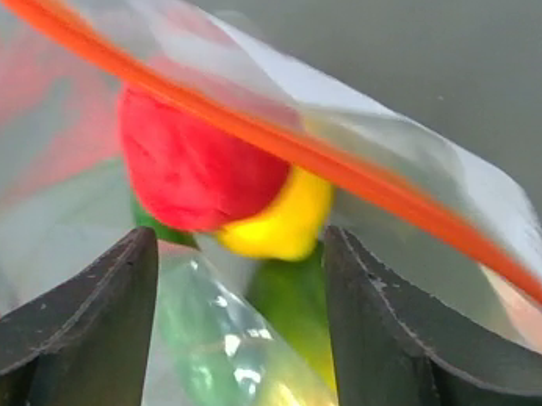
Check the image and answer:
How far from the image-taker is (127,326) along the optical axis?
111 mm

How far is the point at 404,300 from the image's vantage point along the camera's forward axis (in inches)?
3.94

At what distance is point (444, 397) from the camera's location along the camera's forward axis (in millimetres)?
64

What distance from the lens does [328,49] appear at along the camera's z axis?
1.070 feet

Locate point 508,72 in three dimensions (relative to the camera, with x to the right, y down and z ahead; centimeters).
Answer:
(11.3, -6.2, 29.2)

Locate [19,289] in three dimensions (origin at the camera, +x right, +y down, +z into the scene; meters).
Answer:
(-0.161, 0.055, 0.392)

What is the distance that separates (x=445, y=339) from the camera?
0.278ft

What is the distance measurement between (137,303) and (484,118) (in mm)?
226

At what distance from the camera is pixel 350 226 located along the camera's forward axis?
31.3 cm

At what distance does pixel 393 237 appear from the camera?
30.3 cm

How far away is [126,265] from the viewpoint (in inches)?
4.48

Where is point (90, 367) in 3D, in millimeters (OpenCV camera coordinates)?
(-25, 23, 86)

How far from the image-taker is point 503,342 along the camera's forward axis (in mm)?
85
